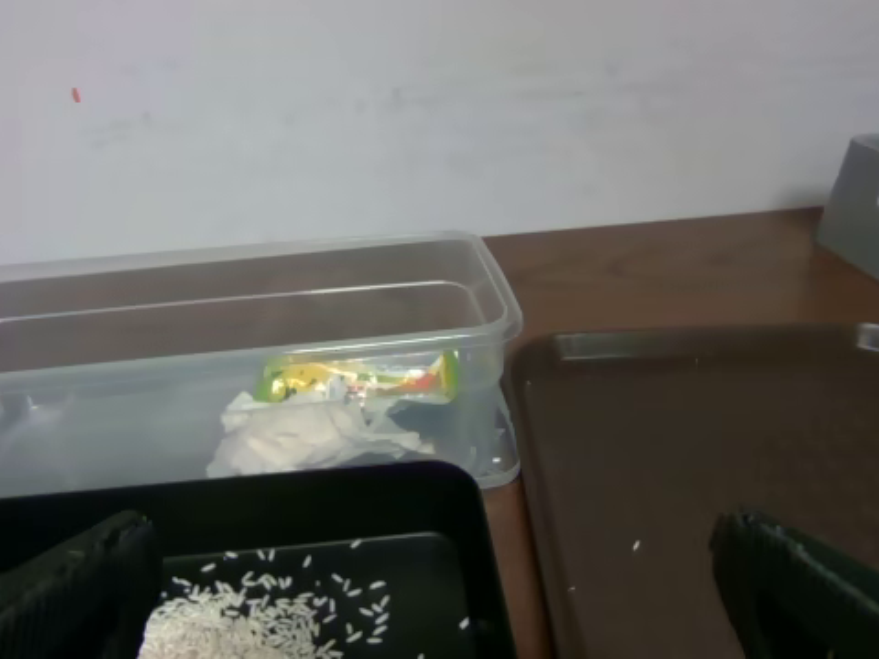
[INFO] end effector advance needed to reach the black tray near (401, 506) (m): 0.155
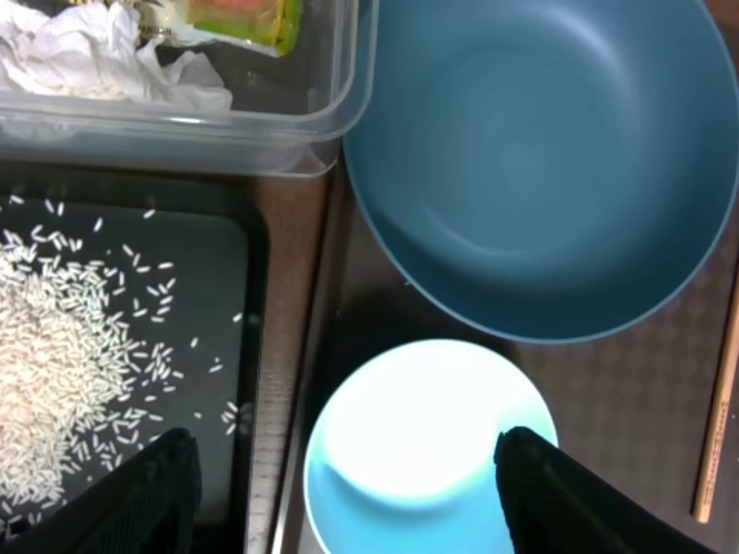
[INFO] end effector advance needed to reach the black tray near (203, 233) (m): 0.166
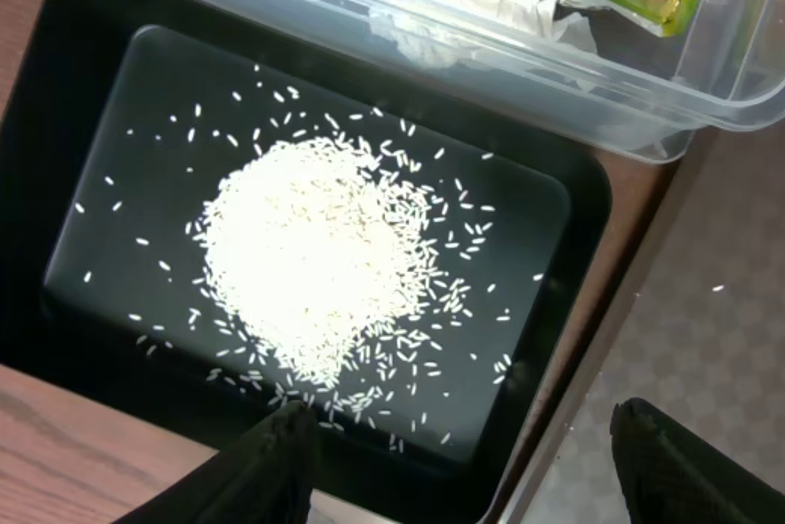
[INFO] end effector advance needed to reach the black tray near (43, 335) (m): 0.141
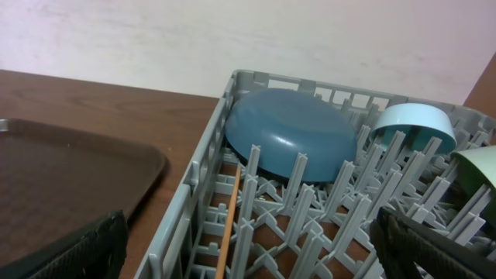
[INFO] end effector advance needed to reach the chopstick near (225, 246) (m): 0.111
